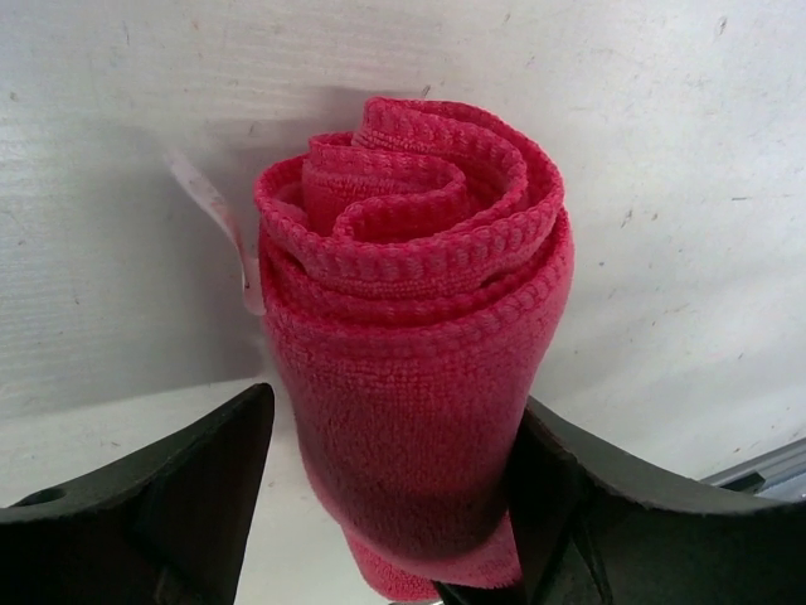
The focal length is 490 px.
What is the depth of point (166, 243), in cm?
12.2
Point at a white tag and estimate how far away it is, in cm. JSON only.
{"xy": [189, 177], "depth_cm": 11.5}
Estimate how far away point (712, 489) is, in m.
0.071
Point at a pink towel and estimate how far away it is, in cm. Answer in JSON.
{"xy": [418, 248], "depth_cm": 7.4}
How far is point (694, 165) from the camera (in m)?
0.183
